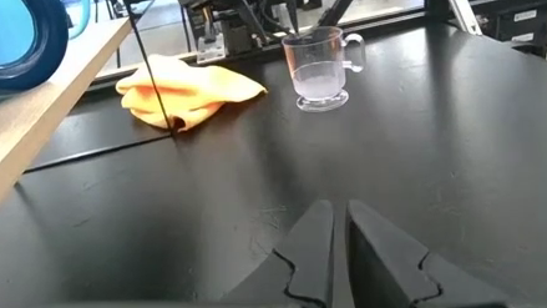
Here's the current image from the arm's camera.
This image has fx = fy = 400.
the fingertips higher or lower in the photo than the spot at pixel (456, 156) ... lower
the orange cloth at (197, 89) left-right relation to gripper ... left
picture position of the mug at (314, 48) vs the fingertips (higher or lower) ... higher
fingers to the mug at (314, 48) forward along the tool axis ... 37.7 centimetres
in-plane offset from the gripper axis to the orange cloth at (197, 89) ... 14.7 centimetres to the left, 4.7 centimetres down
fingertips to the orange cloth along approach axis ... 42.1 centimetres
